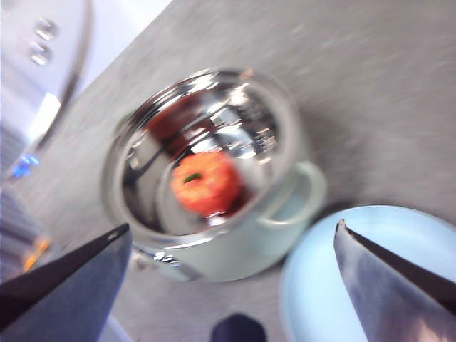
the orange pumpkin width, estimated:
8 cm
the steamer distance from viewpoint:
31 cm
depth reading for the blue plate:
35 cm
